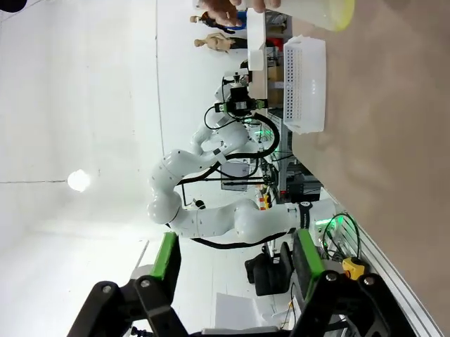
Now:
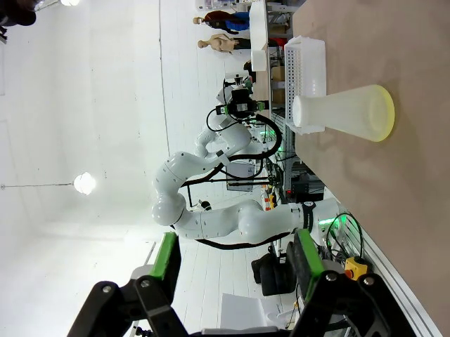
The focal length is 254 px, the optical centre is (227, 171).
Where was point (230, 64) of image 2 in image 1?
[226, 63]
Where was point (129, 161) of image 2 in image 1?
[123, 159]
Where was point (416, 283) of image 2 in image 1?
[416, 283]
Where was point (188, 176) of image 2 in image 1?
[184, 174]
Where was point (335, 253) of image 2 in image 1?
[332, 254]
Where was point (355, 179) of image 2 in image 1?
[354, 179]
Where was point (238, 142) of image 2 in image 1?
[235, 141]
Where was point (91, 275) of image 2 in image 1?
[85, 274]
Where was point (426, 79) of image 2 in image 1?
[428, 80]
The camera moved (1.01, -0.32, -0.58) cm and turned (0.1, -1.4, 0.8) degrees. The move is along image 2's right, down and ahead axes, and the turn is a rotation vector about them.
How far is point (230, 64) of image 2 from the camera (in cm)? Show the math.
In image 1: (226, 63)
Lens distortion: too large to triangulate
Depth ≈ 451.2 cm
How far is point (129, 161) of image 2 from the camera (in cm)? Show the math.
In image 1: (123, 159)
Lens distortion: too large to triangulate
Depth ≈ 477.0 cm
